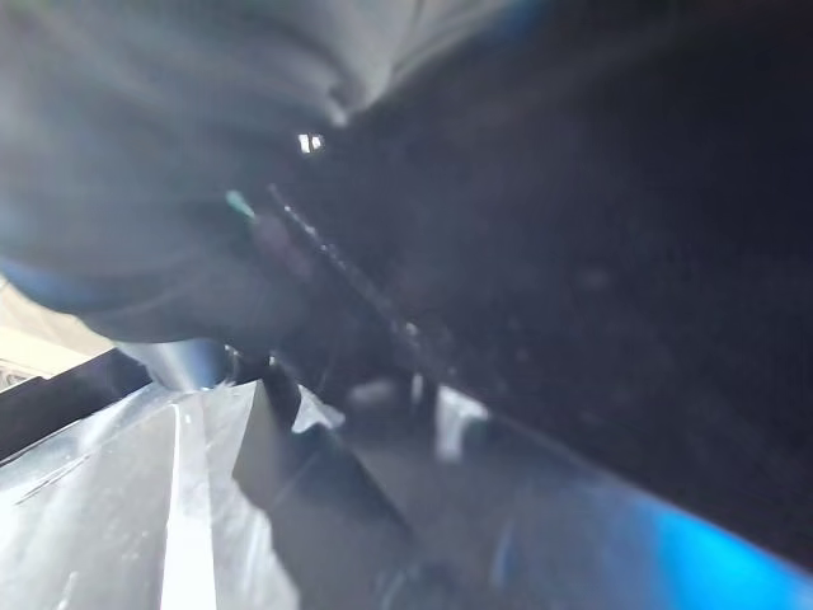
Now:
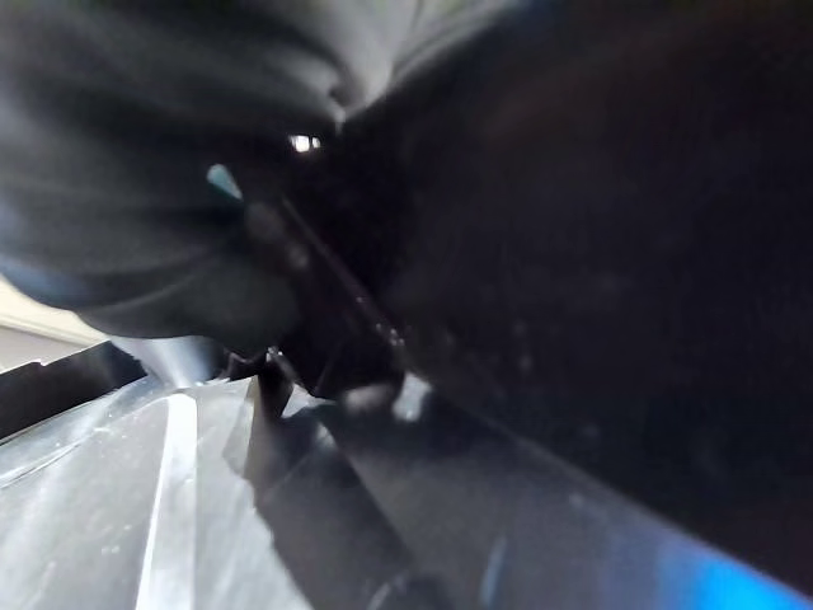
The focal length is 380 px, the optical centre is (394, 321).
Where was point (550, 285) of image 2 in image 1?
moved
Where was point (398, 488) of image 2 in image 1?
moved
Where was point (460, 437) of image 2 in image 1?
moved
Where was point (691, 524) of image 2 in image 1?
moved
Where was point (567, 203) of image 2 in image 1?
moved
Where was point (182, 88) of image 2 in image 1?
on the gripper
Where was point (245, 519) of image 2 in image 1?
moved
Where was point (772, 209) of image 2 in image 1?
out of view
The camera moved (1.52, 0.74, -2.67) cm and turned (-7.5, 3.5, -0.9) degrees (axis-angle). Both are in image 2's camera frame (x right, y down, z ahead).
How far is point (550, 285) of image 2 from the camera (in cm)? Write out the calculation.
Match in image 1: it moved, so can't triangulate
Depth by eye ≈ 7.0 cm
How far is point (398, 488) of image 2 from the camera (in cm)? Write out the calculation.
Match in image 1: it moved, so can't triangulate
Depth by eye ≈ 7.5 cm
